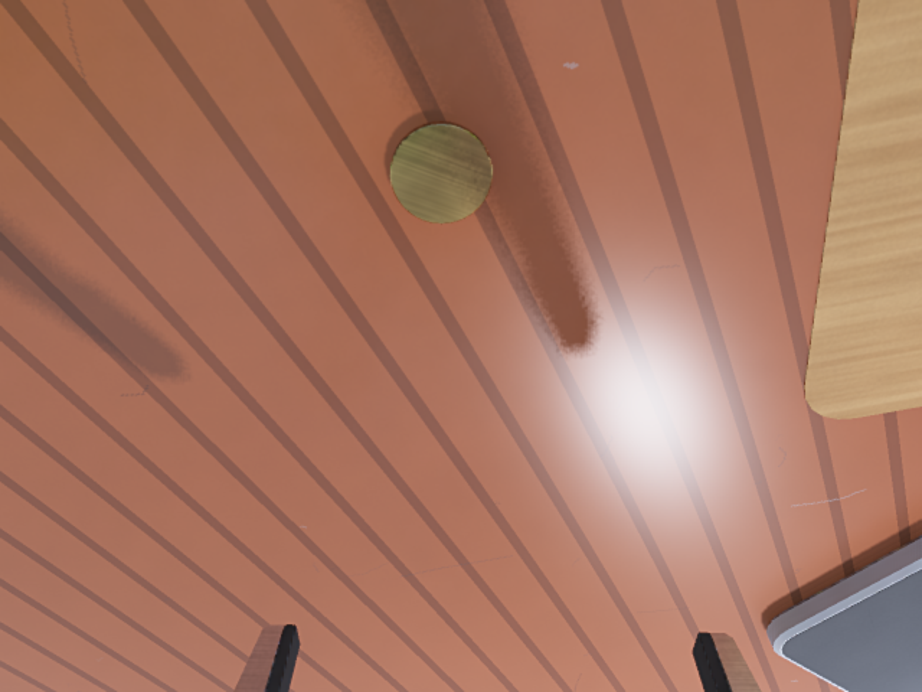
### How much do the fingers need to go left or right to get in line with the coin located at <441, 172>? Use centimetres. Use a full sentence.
Lining my fingers up with the coin located at <441, 172> takes a sideways move of 1.1 centimetres to the left.

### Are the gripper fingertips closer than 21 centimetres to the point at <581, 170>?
Yes

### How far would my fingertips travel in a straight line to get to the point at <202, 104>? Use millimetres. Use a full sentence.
Distance from the claw tips to the point at <202, 104> is estimated at 114 millimetres.

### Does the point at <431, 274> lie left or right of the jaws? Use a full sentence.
To bring the tool in line with the point at <431, 274>, nudge it left.

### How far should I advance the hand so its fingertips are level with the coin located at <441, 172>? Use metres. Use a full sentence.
The coin located at <441, 172> lies ahead of the gripper tips, along the gripper axis, by 0.037 metres.

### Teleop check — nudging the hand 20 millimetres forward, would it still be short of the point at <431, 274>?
Yes

